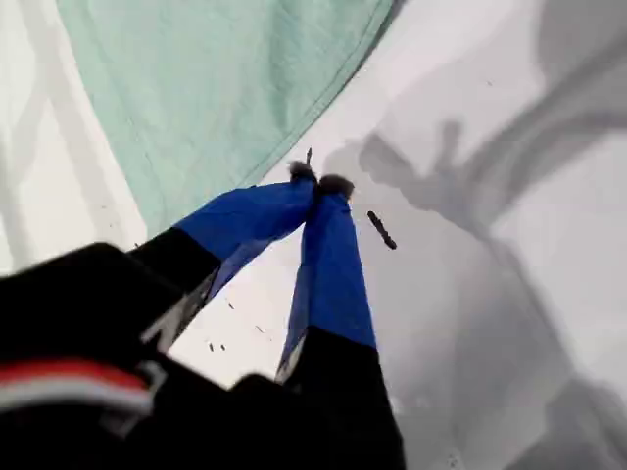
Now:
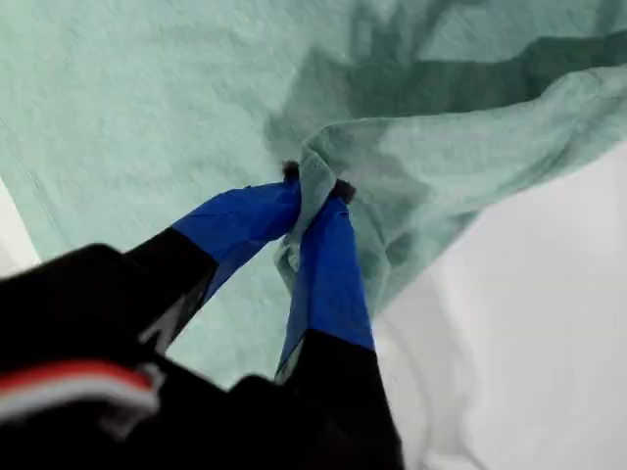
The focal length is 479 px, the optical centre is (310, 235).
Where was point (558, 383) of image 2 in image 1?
out of view
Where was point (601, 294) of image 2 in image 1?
out of view
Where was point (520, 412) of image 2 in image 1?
out of view
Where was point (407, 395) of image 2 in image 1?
[503, 237]
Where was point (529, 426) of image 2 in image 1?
out of view
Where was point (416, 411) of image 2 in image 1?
[521, 271]
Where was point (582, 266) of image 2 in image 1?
out of view
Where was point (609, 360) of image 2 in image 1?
out of view
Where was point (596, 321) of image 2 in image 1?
out of view
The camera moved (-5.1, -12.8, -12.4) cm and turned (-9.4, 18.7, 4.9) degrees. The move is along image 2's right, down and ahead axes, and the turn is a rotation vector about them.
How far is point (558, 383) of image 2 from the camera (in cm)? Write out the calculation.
Match in image 1: out of view, so can't triangulate
Estimated depth ~ 26.0 cm
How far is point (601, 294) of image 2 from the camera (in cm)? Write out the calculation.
Match in image 1: out of view, so can't triangulate
Estimated depth ~ 23.8 cm
